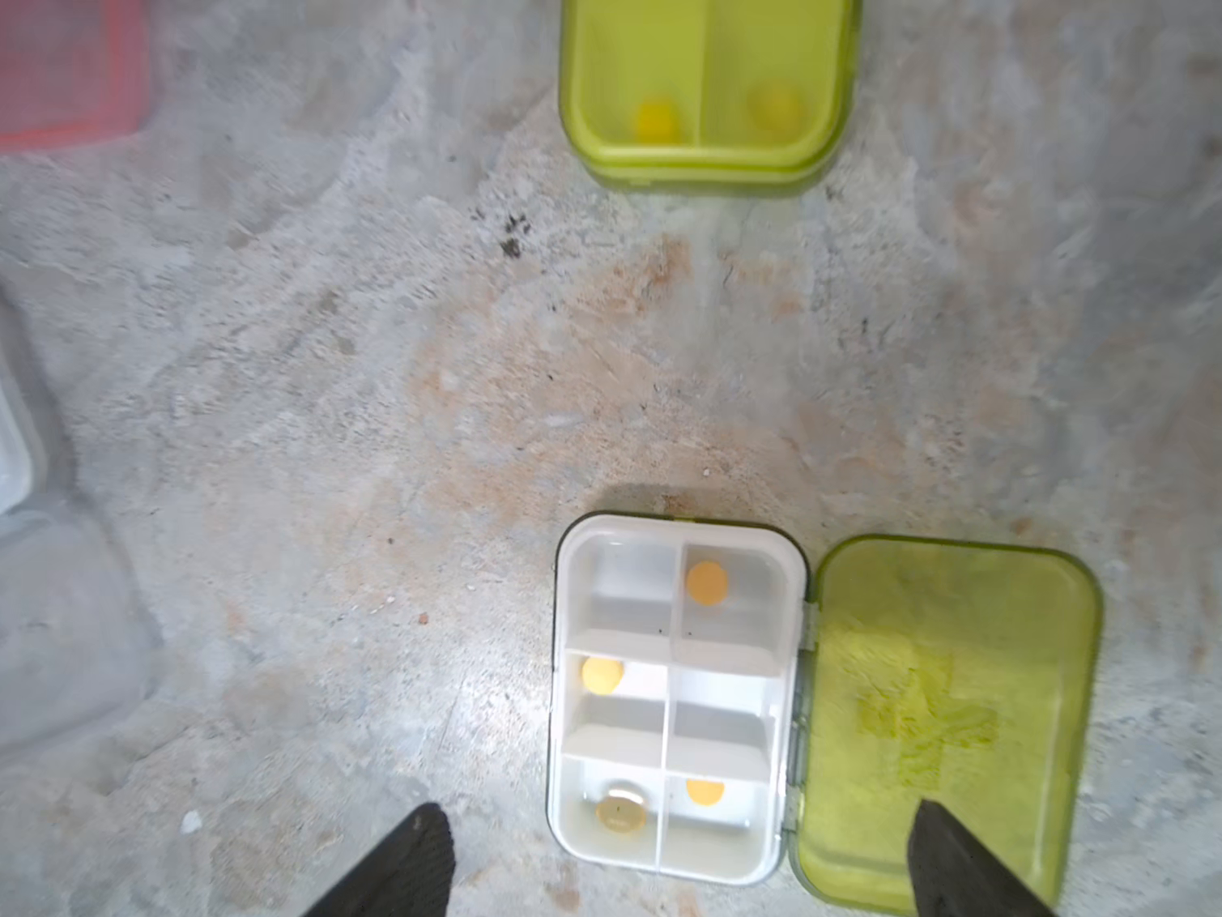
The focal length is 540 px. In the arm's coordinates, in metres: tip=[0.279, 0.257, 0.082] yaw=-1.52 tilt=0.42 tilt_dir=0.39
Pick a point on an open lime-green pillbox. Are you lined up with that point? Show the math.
Open lime-green pillbox: pixel (676, 698)
Going straight down, the gripper lands at: (708, 679)
Error right in the image ≈ -0.009 m
Error up in the image ≈ -0.006 m
Image right, in the arm's axes = (cos(yaw), sin(yaw)) = (cos(-1.52), sin(-1.52)) = (0.051, -0.999)
Image up, in the arm's axes = (-sin(yaw), cos(yaw)) = (0.999, 0.051)
Move = error right * image right + error up * image up = -0.009 * (0.051, -0.999) + (-0.006) * (0.999, 0.051) = (-0.006, 0.009) m
Target = tip + move = (0.279, 0.257) + (-0.006, 0.009) = (0.273, 0.266) m
Length of the move = sqrt((-0.006)^2 + 0.009^2) = 0.011 m
Lined up (within 0.02 m)? 0.011 < 0.02, so yes
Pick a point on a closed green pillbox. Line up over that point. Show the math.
Closed green pillbox: pixel (708, 91)
Going straight down, the gripper lands at: (708, 679)
Error right in the image ≈ 0.000 m
Error up in the image ≈ 0.143 m
Image right, in the arm's axes = (cos(yaw), sin(yaw)) = (cos(-1.52), sin(-1.52)) = (0.051, -0.999)
Image up, in the arm's axes = (-sin(yaw), cos(yaw)) = (0.999, 0.051)
Move = error right * image right + error up * image up = 0.000 * (0.051, -0.999) + 0.143 * (0.999, 0.051) = (0.143, 0.007) m
Target = tip + move = (0.279, 0.257) + (0.143, 0.007) = (0.422, 0.264) m
Length of the move = sqrt(0.143^2 + 0.007^2) = 0.143 m
Lined up before the move (within 0.02 m)? 0.143 >= 0.02, so no
